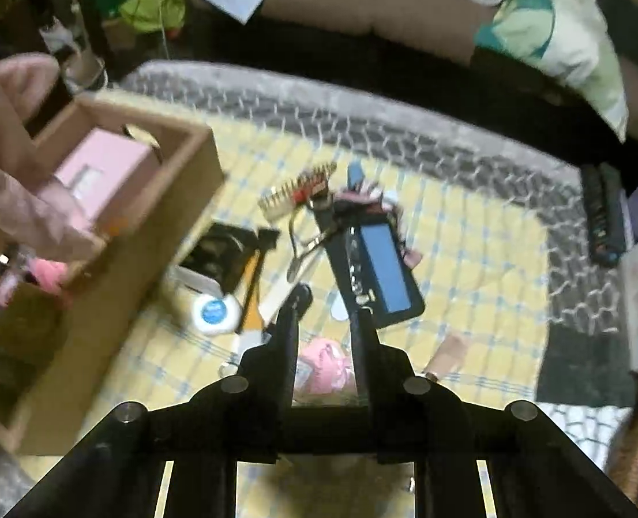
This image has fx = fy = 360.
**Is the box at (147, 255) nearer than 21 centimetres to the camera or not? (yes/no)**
No

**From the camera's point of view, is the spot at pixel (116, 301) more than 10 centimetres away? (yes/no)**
Yes

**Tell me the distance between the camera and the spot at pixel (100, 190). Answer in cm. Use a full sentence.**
By my estimate, the spot at pixel (100, 190) is 34.3 centimetres from the camera.

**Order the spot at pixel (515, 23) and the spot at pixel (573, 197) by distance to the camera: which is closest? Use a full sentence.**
Of the spot at pixel (515, 23) and the spot at pixel (573, 197), the camera is closer to the spot at pixel (573, 197).

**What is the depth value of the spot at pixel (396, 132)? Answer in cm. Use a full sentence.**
The spot at pixel (396, 132) sits 46.3 centimetres from the camera.

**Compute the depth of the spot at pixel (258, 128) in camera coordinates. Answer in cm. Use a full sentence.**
Along the camera's viewing axis, the spot at pixel (258, 128) is 44.9 centimetres out.

